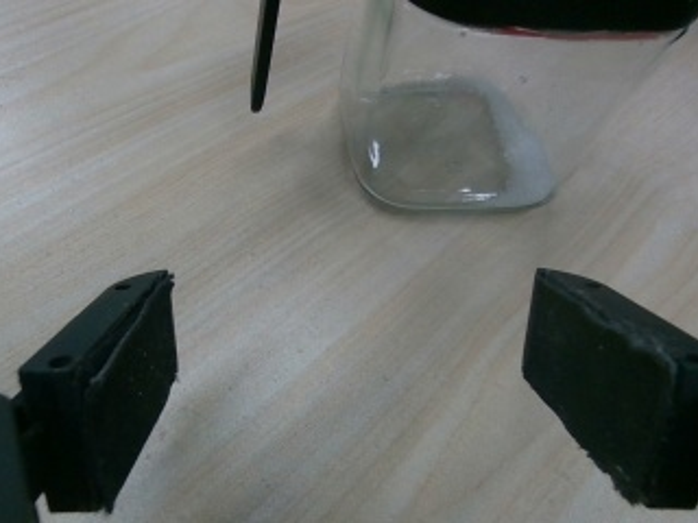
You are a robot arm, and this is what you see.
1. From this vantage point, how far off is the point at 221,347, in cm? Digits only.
12.3
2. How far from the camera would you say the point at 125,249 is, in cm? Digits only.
13.4
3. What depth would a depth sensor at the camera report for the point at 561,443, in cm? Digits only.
12.2
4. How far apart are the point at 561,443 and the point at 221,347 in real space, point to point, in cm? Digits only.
9.0
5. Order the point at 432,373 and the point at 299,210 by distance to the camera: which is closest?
point at 432,373
